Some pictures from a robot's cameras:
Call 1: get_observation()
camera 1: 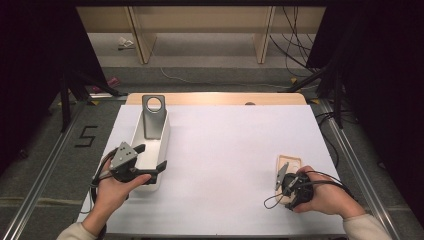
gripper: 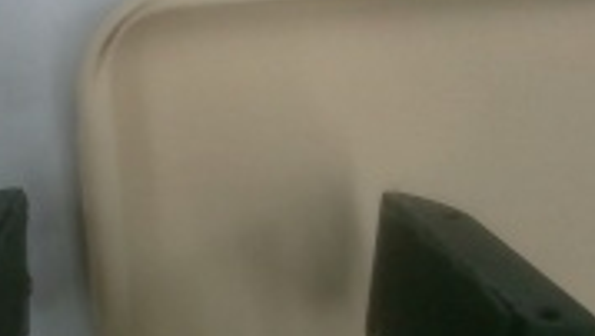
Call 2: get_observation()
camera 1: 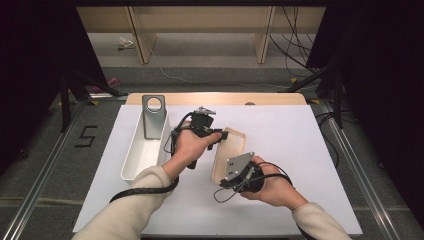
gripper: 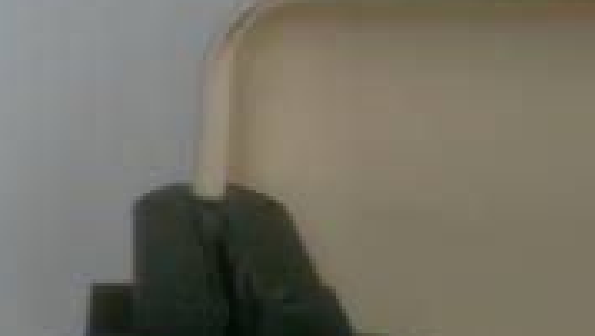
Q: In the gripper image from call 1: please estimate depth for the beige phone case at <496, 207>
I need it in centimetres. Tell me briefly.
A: Approximately 13.0 centimeters.
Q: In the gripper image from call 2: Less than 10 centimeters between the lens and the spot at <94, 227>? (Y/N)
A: N
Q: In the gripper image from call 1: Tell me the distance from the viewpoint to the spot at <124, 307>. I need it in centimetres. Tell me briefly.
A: 11.5 centimeters, roughly.
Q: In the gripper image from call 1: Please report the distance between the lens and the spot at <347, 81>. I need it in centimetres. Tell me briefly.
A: I'd estimate 11.9 centimeters.
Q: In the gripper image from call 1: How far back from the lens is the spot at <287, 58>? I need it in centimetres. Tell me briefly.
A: Around 11.5 centimeters.
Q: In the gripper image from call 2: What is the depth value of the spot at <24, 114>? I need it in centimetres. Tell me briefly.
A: The camera is 19.3 centimeters from the spot at <24, 114>.
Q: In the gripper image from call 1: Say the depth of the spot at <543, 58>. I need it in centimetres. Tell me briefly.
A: About 12.5 centimeters from the camera.
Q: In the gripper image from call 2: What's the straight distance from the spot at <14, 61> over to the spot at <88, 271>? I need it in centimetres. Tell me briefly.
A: Somewhere around 6.5 centimeters.
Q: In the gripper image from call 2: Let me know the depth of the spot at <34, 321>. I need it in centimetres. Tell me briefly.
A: About 17.4 centimeters.
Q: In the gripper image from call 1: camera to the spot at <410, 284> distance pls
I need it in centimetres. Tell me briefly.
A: About 9.0 centimeters from the camera.
